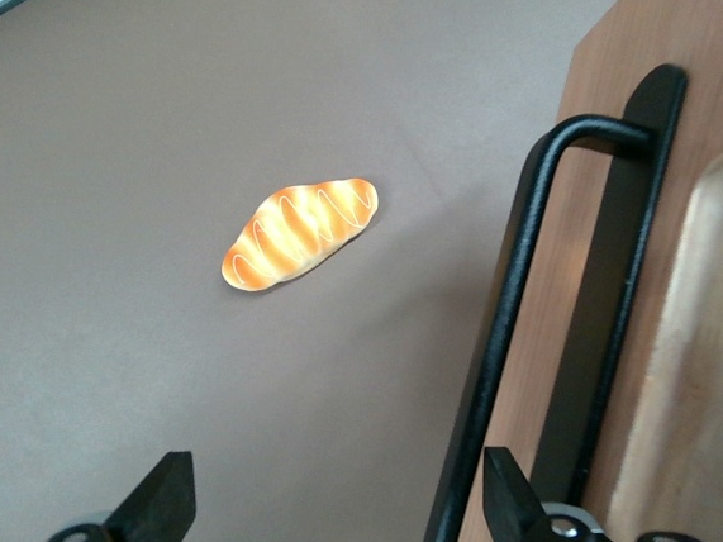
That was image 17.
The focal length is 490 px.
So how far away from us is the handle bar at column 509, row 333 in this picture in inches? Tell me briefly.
Close to 5.4 inches.

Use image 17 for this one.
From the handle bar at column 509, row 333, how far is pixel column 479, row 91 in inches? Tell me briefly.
Approximately 12.5 inches.

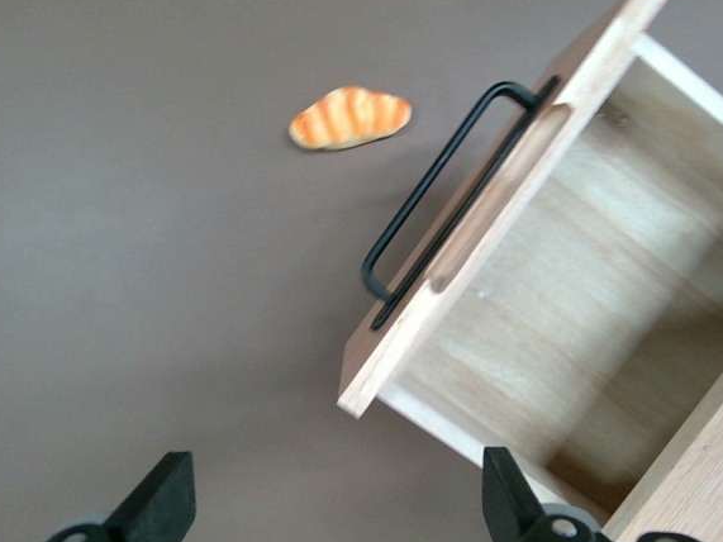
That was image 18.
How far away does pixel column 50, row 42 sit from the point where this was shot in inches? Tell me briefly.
22.1 inches or so.

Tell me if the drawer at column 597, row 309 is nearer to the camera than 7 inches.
no

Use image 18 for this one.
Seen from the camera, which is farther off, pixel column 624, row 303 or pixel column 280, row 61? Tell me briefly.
The farther one is pixel column 280, row 61.

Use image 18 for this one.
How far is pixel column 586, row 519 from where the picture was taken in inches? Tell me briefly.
The depth is 4.7 inches.

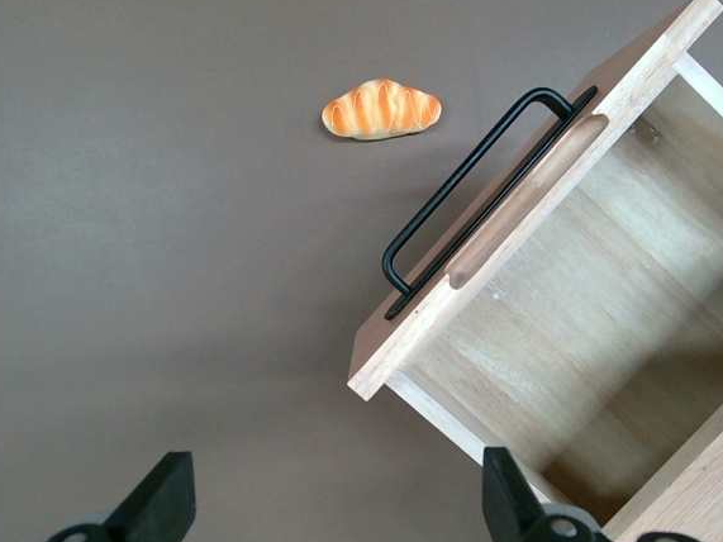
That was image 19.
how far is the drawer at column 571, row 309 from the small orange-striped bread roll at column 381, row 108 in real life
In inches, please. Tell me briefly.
My estimate is 11.6 inches.

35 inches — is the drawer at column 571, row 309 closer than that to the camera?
yes

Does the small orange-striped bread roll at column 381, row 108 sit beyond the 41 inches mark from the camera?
no

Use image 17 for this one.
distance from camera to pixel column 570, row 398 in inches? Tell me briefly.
I'd estimate 6.1 inches.

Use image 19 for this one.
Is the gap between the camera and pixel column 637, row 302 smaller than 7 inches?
no

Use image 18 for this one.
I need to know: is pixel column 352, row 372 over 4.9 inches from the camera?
yes

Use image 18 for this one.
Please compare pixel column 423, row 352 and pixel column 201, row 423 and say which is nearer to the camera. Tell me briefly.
Pixel column 423, row 352 is the nearer one.

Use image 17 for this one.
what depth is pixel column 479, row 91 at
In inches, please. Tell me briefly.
Maybe 15.9 inches.

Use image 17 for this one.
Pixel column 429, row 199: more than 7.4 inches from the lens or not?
yes

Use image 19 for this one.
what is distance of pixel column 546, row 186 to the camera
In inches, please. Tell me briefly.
Roughly 10.8 inches.

